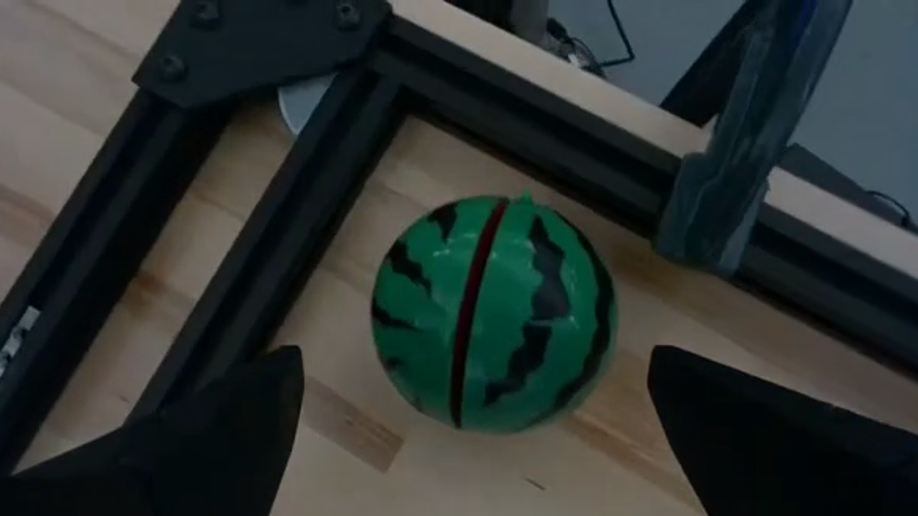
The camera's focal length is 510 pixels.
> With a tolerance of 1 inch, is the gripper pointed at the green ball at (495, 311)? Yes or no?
Yes.
